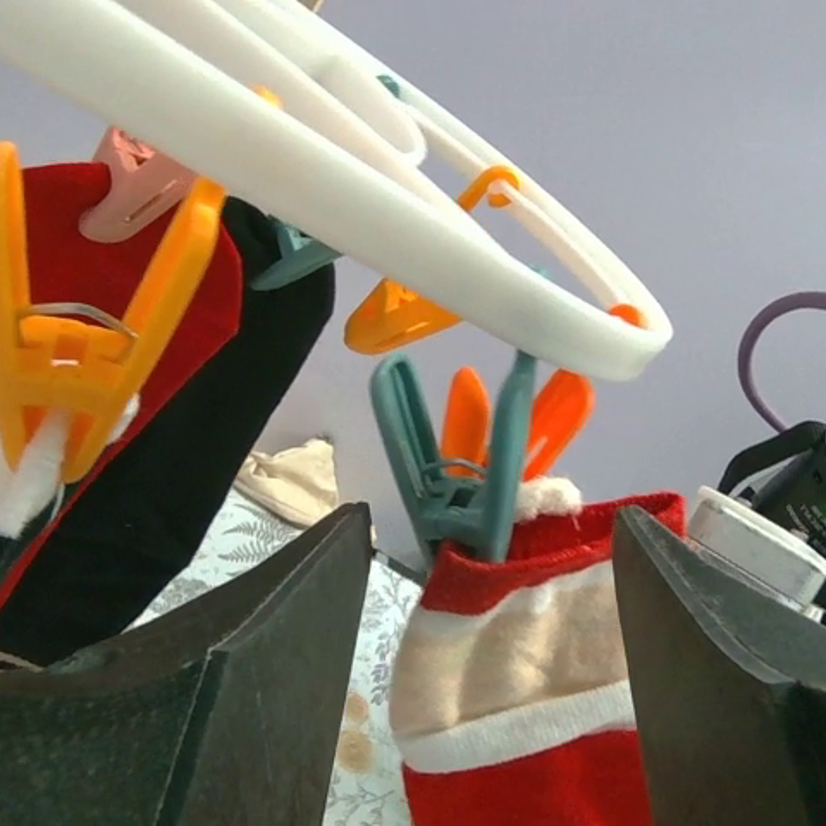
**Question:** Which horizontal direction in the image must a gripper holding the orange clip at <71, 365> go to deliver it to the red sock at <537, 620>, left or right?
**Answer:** Right.

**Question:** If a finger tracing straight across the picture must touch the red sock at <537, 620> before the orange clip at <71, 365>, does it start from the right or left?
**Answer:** Right.

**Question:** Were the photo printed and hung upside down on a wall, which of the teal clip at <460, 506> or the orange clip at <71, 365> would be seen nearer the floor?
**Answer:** The orange clip.

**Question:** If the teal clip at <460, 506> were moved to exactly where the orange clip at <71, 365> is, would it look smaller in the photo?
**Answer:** No.

